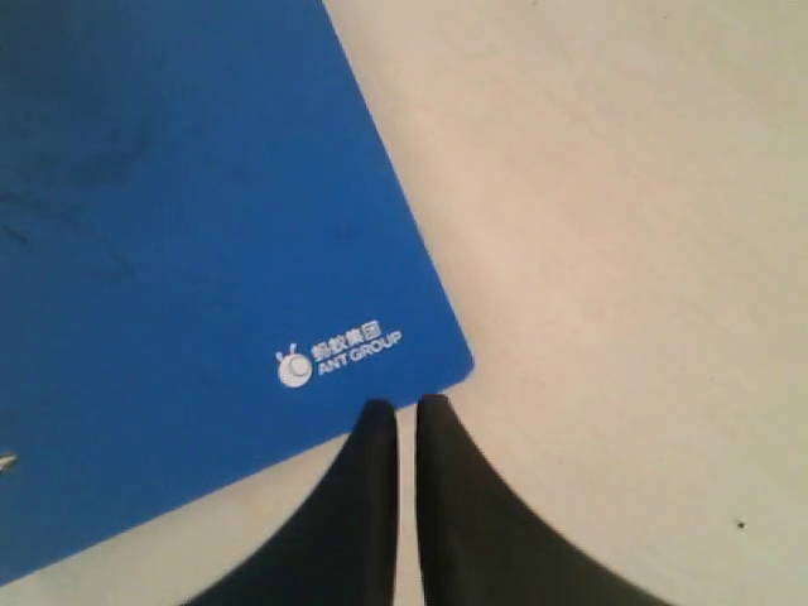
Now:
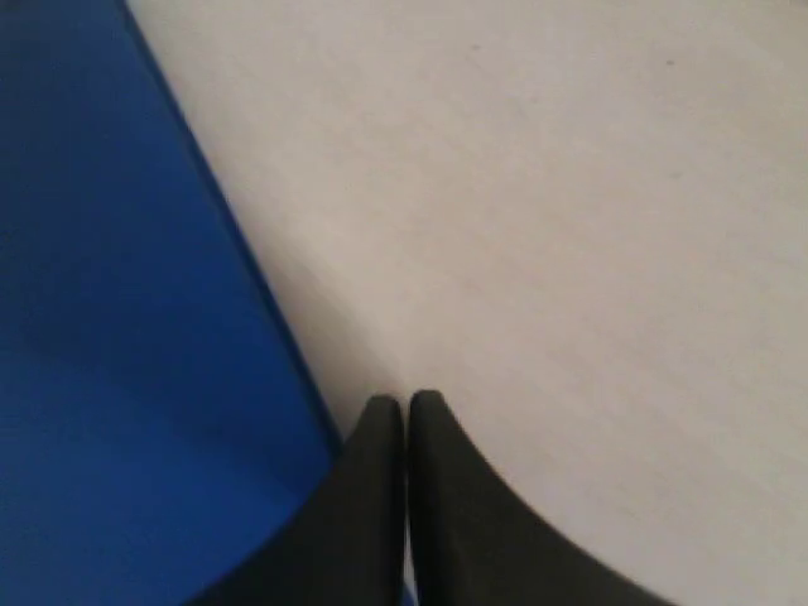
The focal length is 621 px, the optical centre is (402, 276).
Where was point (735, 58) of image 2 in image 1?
[686, 45]
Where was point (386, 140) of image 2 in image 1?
[462, 88]
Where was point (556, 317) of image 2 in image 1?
[565, 201]
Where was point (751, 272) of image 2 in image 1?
[692, 176]
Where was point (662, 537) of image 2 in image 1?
[628, 340]
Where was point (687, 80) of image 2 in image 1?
[655, 57]
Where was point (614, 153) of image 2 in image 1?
[607, 100]
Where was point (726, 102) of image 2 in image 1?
[679, 72]
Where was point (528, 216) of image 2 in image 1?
[550, 138]
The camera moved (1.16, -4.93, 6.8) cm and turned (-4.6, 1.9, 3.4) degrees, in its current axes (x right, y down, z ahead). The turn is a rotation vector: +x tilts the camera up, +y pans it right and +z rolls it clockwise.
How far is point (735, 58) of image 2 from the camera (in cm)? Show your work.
In image 1: (686, 45)
Lens distortion: small
Corrected for the turn = (686, 45) rotated by (4.6, -1.9, -3.4) degrees = (655, -26)
Disparity in y = -26 - 58 = -84 px
Pixels from centre = -26 - 276 = -302 px
Depth = (focal length * move down - pixels from centre * move ahead) / disparity = (621 * (-4.93) - (-302) * 6.8) / (-84) = (-3061.53 - (-2053.6)) / (-84) = -1007.93 / (-84) = 12.0 cm
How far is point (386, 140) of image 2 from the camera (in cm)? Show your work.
In image 1: (462, 88)
Lens distortion: small
Corrected for the turn = (462, 88) rotated by (4.6, -1.9, -3.4) degrees = (430, 30)
Disparity in y = 30 - 140 = -110 px
Pixels from centre = 30 - 276 = -246 px
Depth = (focal length * move down - pixels from centre * move ahead) / disparity = (621 * (-4.93) - (-246) * 6.8) / (-110) = (-3061.53 - (-1672.8)) / (-110) = -1388.73 / (-110) = 12.6 cm
